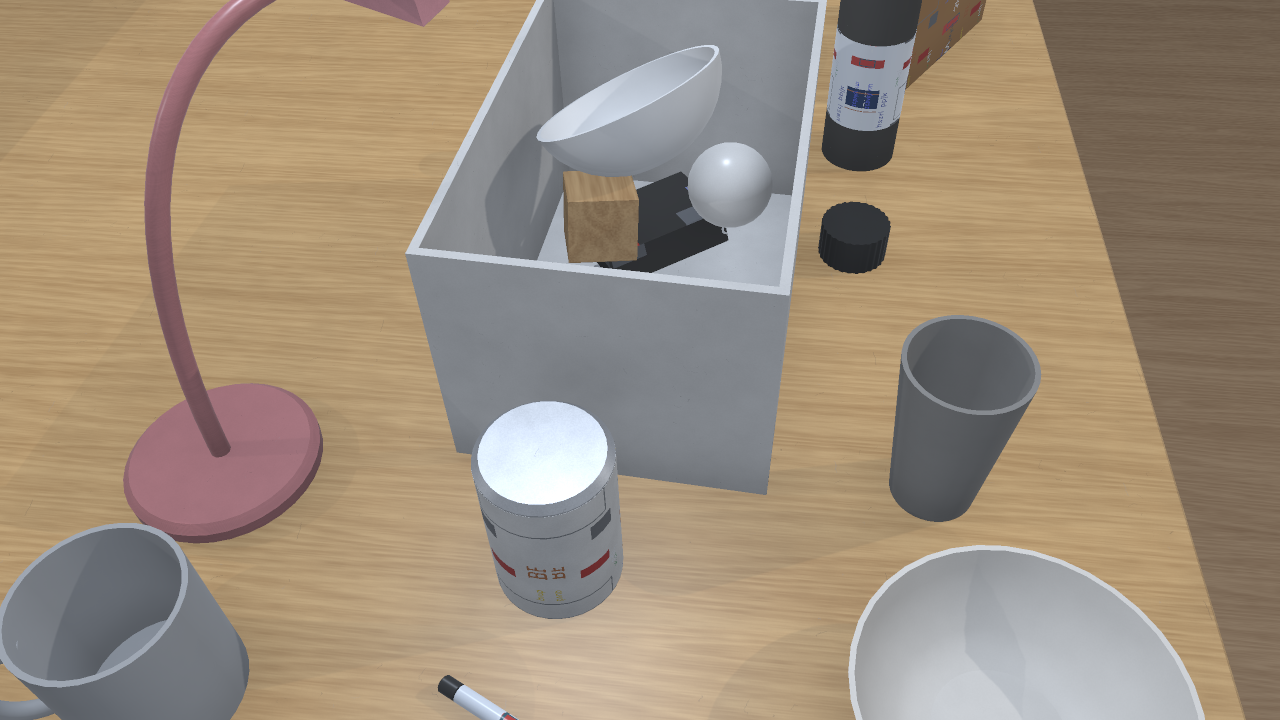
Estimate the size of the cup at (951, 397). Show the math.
Real size ≈ 12.1 cm
Edge pixels: (894, 497), (995, 323)
Size in pixels = sqrt((995 - 894)^2 + (497 - 323)^2) = 201 px
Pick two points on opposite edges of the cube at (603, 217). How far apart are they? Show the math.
Real size ≈ 4.7 cm
Edge pixels: (564, 217), (637, 217)
Size in pixels = 637 - 564 = 73 px
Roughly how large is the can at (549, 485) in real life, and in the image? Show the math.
Real size ≈ 12.3 cm
Edge pixels: (529, 403), (581, 613)
Size in pixels = sqrt((581 - 529)^2 + (613 - 403)^2) = 216 px
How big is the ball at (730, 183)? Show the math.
Real size ≈ 5.5 cm
Edge pixels: (730, 142), (730, 227)
Size in pixels = 227 - 142 = 85 px
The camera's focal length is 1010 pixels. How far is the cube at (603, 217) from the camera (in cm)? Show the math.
Distance = focal length * real size / size in pixels = 1010 * 4.7 / 73 = 65.0 cm
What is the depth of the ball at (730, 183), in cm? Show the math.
Distance = focal length * real size / size in pixels = 1010 * 5.5 / 85 = 65.4 cm
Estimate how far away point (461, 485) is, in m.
0.63
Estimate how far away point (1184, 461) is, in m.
1.71
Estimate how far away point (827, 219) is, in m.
0.76
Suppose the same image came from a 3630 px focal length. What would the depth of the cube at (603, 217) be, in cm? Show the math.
Distance = focal length * real size / size in pixels = 3630 * 4.7 / 73 = 233.7 cm
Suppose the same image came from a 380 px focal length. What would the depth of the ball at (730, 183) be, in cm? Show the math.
Distance = focal length * real size / size in pixels = 380 * 5.5 / 85 = 24.6 cm
